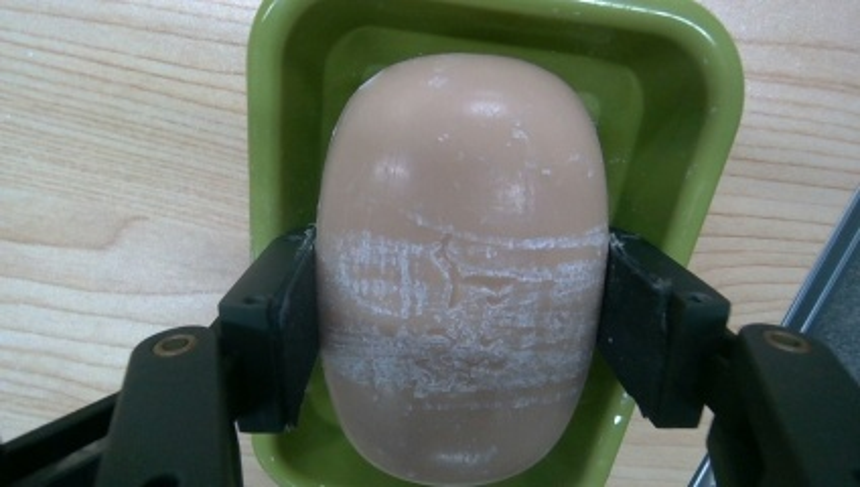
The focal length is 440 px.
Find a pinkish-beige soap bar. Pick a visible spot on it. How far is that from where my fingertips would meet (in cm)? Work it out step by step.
Where the fingertips would meet: at (464, 268), depth ≈ 11.2 cm
Pinkish-beige soap bar: at (461, 240), depth ≈ 7.0 cm
Forward = object depth - fingertip depth = 7.0 - 11.2 = -4.2 cm
Right of the fingertips ≈ -0.4 cm
Down from the fingertips ≈ -0.7 cm
Distance = √(forward² + right² + down²) = √((-4.2)² + (-0.4)² + (-0.7)²) = 4.3 cm
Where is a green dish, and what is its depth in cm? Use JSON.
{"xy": [664, 118], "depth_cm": 10.5}
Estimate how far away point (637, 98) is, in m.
0.110
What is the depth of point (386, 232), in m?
0.071
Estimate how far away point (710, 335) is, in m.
0.068
